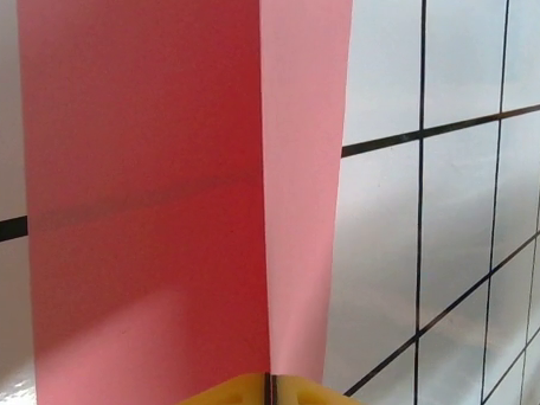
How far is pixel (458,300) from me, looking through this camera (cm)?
about 26.8 cm
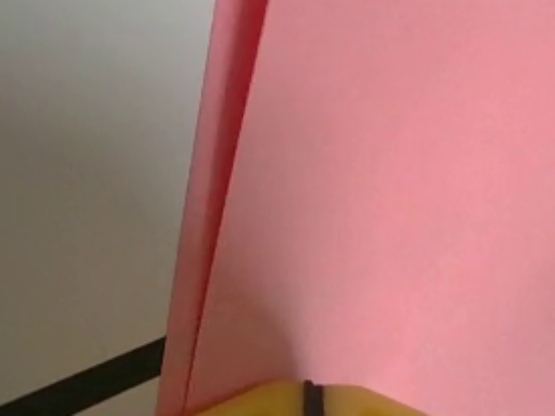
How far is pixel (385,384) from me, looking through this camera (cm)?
about 11.0 cm
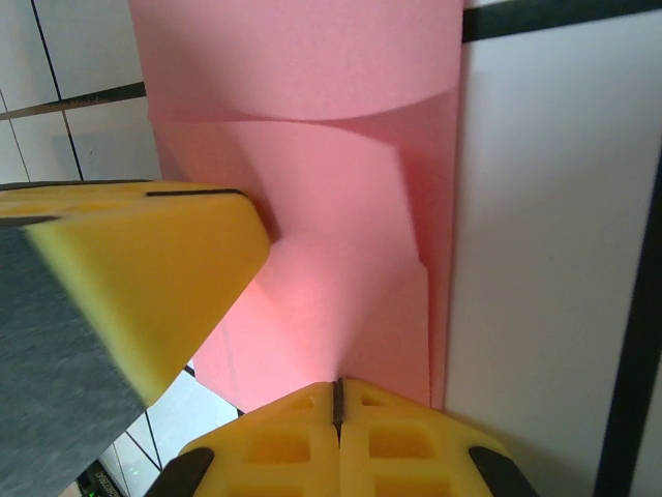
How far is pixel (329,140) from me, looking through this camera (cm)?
about 7.4 cm
